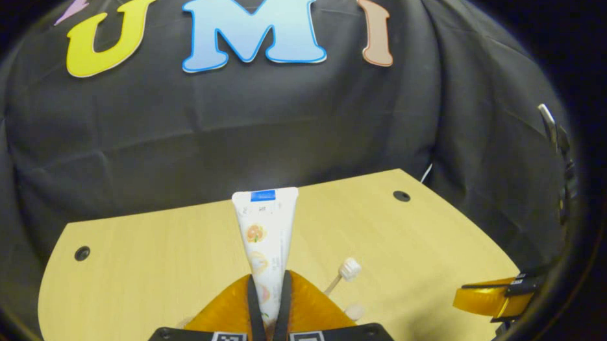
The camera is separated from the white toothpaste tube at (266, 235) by 0.122 metres.
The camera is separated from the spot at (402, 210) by 0.555 metres.
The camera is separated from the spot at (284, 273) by 0.129 metres.
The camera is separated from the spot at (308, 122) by 0.687 metres.
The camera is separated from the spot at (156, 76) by 0.439 metres.
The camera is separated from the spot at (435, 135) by 0.964 metres.
